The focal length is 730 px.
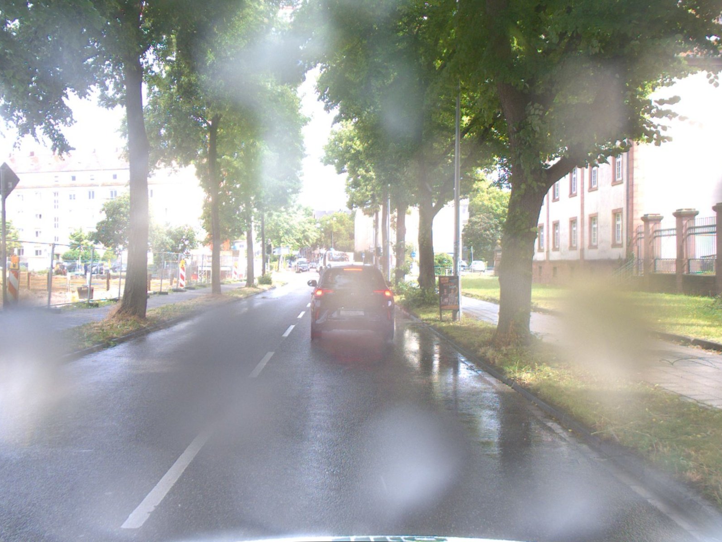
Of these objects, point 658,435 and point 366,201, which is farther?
point 366,201

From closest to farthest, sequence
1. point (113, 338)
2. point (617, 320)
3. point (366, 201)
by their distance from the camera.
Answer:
point (113, 338) → point (617, 320) → point (366, 201)

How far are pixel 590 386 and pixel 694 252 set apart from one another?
26664mm

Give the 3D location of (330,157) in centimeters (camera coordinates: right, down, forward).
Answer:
(-198, -716, 4813)

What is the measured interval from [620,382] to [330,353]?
6.52 m

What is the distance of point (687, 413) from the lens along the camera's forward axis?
290 inches

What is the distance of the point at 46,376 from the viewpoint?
11.0 m

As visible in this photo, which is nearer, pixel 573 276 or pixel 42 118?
pixel 42 118

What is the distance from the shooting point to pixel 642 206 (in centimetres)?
3826

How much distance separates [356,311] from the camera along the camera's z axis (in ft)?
47.6

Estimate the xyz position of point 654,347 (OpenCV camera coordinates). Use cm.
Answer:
(543, 135, 1357)

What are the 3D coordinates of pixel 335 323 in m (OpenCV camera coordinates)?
(-0.50, 1.00, 14.61)

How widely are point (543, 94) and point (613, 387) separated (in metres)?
5.36

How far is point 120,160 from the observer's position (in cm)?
3025

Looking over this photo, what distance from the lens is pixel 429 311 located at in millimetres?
23940

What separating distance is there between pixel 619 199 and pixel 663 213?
2589 mm

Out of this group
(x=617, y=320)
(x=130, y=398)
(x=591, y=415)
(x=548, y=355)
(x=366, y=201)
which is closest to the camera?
(x=591, y=415)

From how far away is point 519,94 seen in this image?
11.9 meters

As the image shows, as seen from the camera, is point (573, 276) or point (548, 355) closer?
point (548, 355)

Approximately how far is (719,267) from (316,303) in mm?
21480

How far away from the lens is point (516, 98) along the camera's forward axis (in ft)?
41.6

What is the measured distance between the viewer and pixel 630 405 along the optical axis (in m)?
7.72

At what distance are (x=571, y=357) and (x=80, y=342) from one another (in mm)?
9886
